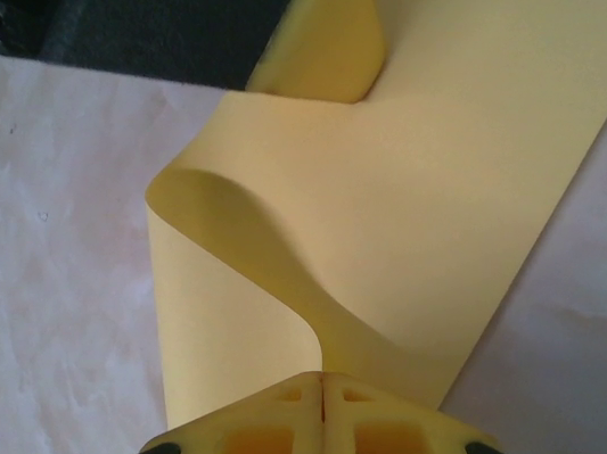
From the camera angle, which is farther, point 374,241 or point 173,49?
point 374,241

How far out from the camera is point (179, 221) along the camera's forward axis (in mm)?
132

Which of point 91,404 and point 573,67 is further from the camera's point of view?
point 91,404

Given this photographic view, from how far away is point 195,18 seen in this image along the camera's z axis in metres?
0.078

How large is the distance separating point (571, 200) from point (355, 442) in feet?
0.201

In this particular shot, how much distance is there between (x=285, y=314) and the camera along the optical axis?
0.369 feet

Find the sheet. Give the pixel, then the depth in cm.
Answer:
[443,200], 9.9 cm

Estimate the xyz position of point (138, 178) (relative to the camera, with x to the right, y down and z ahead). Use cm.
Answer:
(-5.7, -1.7, 15.8)

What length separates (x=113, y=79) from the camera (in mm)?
176

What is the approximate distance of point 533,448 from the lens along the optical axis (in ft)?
0.270

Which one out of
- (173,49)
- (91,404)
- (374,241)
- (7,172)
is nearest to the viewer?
(173,49)

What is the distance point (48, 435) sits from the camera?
0.527ft

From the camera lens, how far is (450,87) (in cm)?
10.3

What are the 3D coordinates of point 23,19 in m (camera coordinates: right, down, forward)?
(-0.049, -0.036, 0.079)

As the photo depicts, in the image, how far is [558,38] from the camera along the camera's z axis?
9.2cm

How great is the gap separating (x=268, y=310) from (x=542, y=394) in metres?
0.064

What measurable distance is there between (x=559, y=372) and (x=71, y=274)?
16.1 cm

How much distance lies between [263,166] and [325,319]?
46mm
